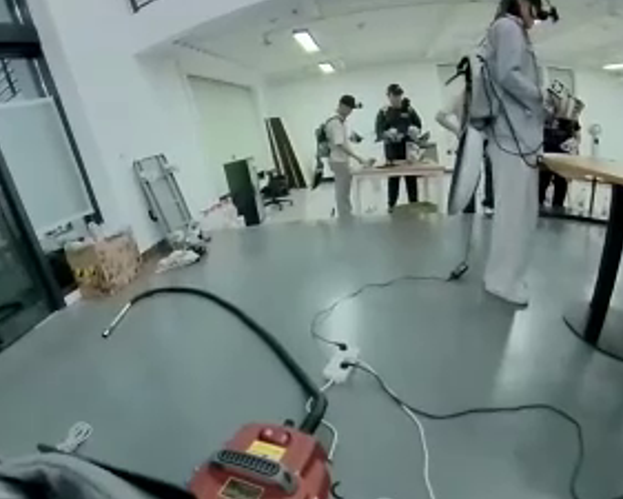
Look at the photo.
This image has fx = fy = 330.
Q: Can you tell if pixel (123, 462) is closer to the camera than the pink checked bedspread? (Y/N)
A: There isn't a pink checked bedspread in this view.
